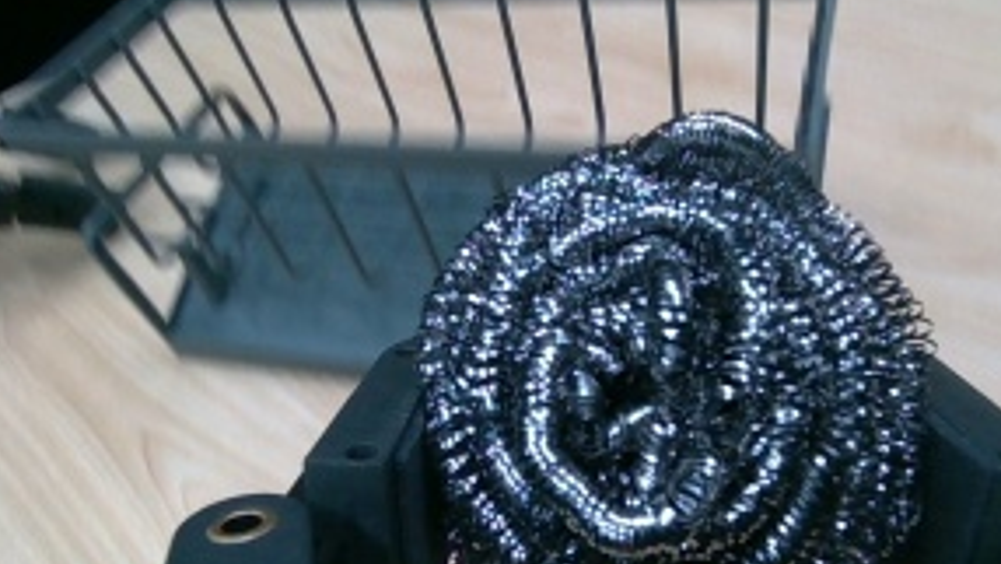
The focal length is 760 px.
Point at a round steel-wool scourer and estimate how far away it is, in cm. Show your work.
Pixel: (677, 348)
Endpoints: (452, 559), (880, 256)
Apparent size = √((880 - 452)² + (559 - 256)²) = 524 px
Physical size ≈ 5.6 cm
Distance from the camera = focal length × physical size / apparent size = 760 × 5.6 / 524 = 8.1 cm
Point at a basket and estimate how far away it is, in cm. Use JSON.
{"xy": [337, 145], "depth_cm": 19.5}
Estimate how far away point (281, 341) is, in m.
0.272
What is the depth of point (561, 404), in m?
0.077
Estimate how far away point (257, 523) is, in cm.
7.0
